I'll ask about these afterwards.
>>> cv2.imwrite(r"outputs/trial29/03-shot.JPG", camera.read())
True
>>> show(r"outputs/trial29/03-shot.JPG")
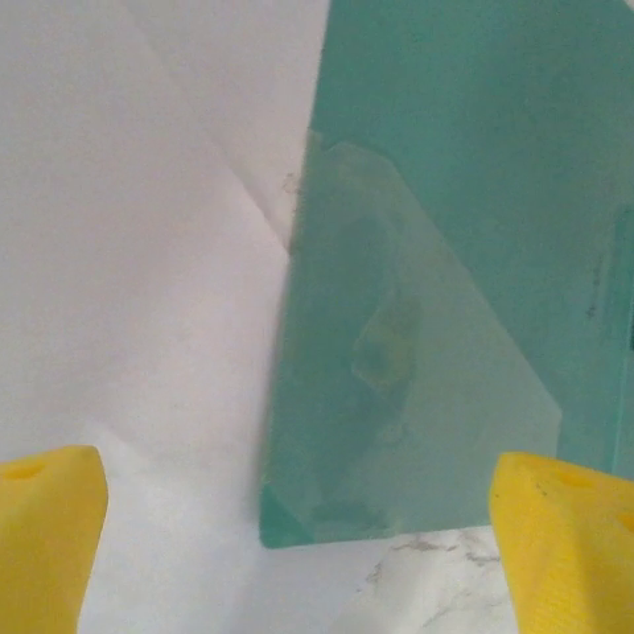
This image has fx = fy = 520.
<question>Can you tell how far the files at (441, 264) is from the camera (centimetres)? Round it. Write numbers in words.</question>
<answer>Twenty-four centimetres</answer>
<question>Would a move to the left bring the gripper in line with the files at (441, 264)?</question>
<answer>No</answer>
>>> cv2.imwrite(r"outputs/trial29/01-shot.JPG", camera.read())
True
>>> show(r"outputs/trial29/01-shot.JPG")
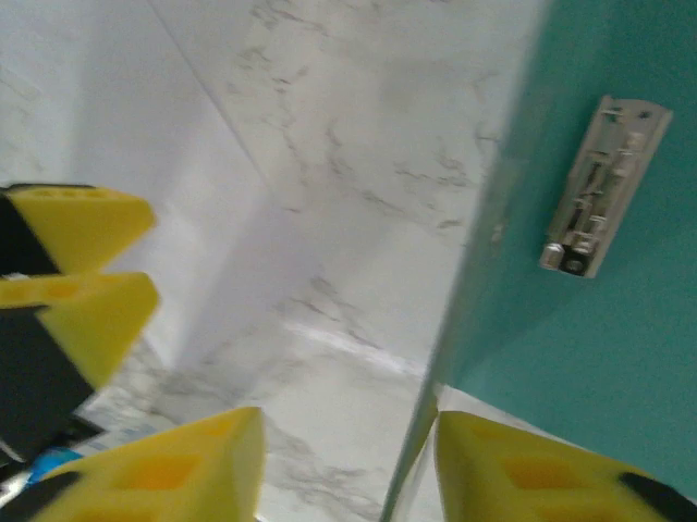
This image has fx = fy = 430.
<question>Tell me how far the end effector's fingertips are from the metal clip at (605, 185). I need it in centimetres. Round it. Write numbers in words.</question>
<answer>Twenty-two centimetres</answer>
